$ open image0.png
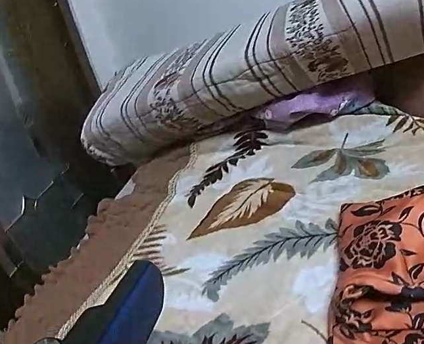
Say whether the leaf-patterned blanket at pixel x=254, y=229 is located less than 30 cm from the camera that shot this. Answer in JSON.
{"value": false}
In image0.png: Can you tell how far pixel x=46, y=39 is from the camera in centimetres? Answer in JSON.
{"value_cm": 106.3}
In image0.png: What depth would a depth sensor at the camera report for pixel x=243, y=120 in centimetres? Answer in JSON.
{"value_cm": 76.6}
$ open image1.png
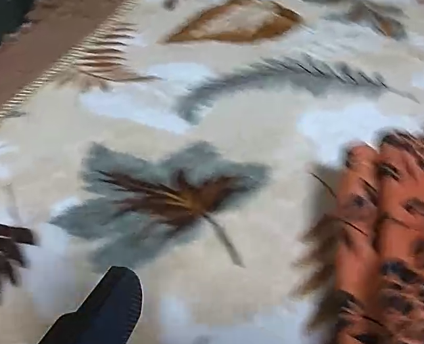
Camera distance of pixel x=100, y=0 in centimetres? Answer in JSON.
{"value_cm": 51.1}
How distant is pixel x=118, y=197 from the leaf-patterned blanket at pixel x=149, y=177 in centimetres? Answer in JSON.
{"value_cm": 3.1}
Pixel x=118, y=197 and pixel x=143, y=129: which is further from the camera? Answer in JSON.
{"value": "pixel x=143, y=129"}
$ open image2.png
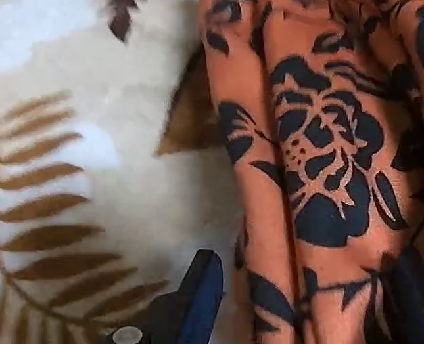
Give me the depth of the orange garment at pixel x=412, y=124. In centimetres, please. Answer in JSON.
{"value_cm": 12.5}
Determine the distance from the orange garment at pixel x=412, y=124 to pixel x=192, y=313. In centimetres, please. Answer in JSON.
{"value_cm": 9.5}
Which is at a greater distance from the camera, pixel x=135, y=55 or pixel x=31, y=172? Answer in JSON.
{"value": "pixel x=135, y=55"}
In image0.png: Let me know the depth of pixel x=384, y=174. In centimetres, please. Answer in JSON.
{"value_cm": 56.6}
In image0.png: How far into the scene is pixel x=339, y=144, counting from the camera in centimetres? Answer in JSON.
{"value_cm": 66.8}
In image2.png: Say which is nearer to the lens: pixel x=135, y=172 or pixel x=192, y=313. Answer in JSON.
{"value": "pixel x=192, y=313"}
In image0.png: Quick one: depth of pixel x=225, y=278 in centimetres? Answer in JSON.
{"value_cm": 50.4}
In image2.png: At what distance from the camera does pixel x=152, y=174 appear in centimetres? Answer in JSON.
{"value_cm": 18.8}
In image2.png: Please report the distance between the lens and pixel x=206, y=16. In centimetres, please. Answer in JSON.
{"value_cm": 17.3}
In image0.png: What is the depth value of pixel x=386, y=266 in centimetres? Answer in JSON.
{"value_cm": 37.6}
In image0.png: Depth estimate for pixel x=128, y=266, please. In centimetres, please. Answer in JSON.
{"value_cm": 59.7}
